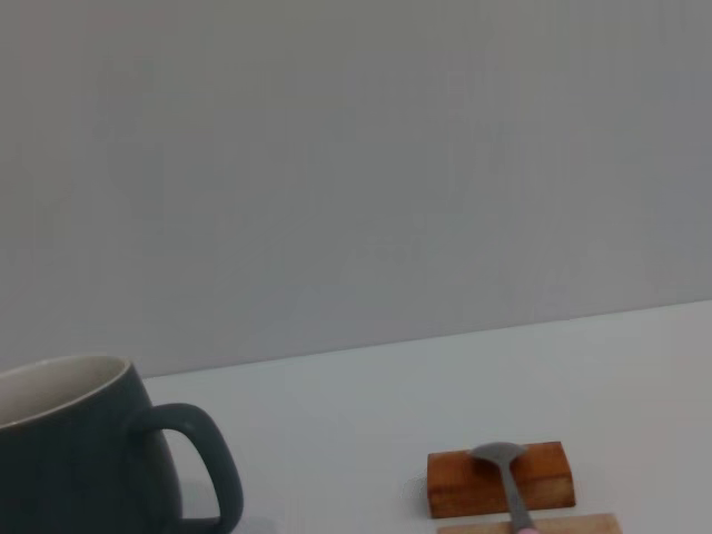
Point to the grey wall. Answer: (356, 167)
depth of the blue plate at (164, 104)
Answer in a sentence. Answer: I can't answer that: there isn't a blue plate in the photo.
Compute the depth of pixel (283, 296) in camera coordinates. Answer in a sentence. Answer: It's about 51.6 cm away.
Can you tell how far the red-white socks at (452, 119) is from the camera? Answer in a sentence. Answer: The camera can't see the red-white socks from here.
